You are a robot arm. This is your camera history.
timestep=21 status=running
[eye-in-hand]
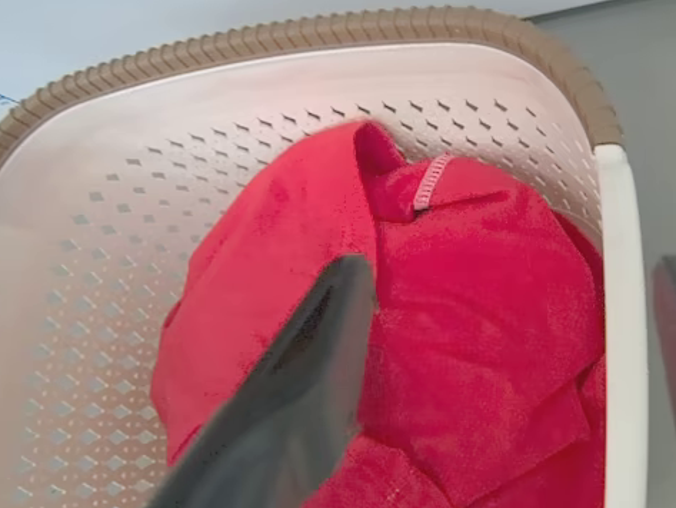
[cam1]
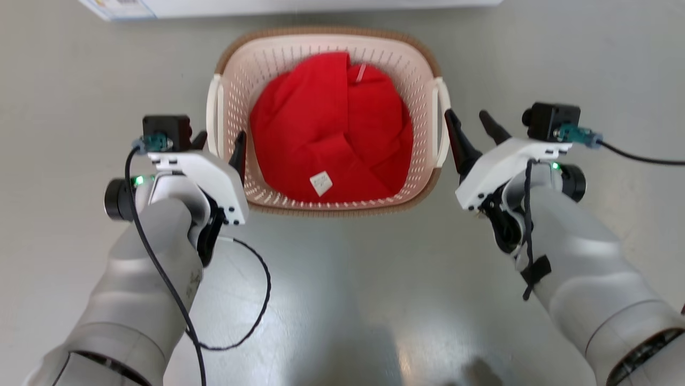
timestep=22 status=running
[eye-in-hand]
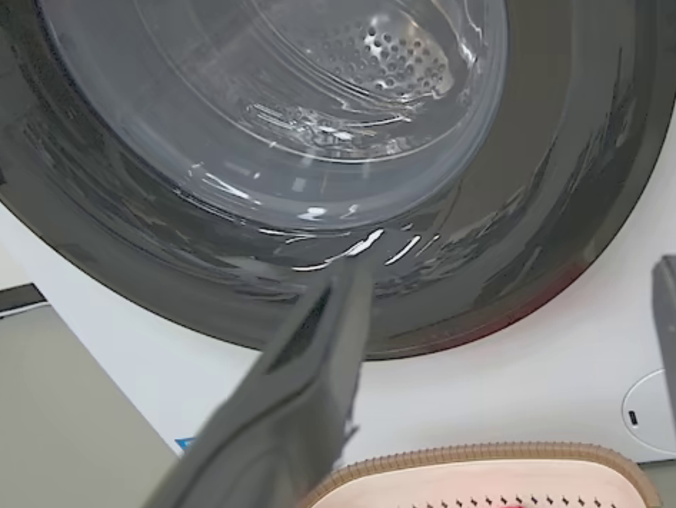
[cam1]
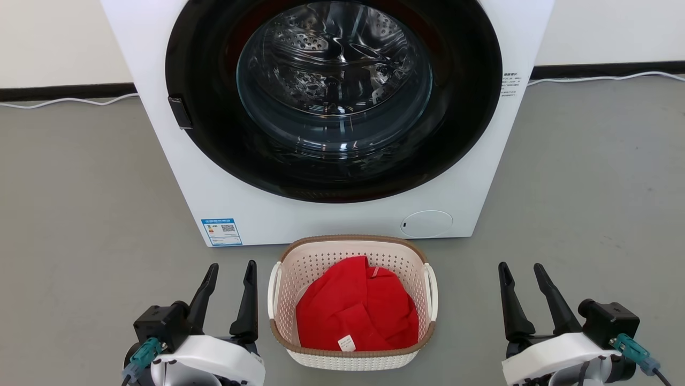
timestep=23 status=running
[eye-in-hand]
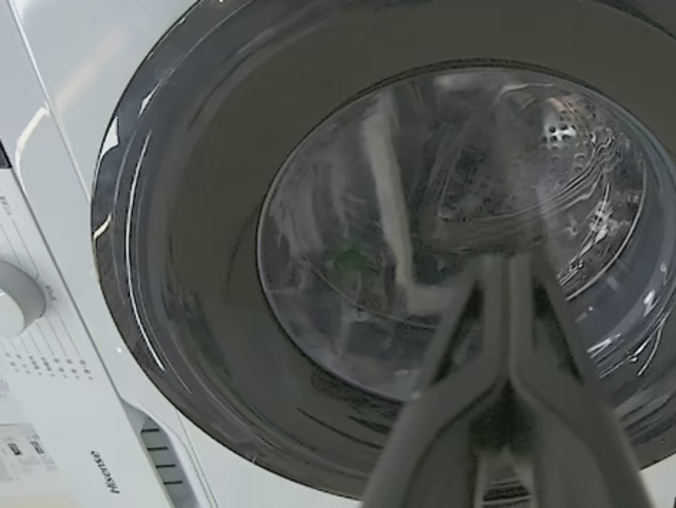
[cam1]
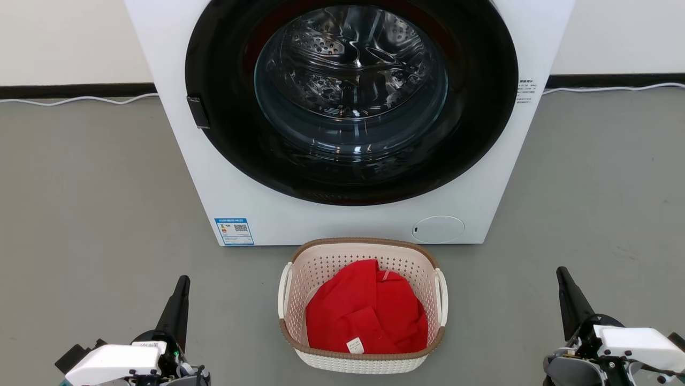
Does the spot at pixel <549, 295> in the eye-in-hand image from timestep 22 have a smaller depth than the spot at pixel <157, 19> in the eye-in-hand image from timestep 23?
no
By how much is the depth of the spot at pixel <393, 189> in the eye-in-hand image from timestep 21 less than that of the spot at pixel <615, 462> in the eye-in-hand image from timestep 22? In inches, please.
6.3 in
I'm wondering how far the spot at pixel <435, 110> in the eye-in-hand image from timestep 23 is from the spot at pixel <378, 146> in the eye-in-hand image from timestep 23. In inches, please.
1.7 in
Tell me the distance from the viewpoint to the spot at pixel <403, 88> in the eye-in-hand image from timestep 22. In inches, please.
17.2 in
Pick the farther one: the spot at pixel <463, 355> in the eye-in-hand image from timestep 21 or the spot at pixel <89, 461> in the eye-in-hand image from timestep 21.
the spot at pixel <89, 461> in the eye-in-hand image from timestep 21
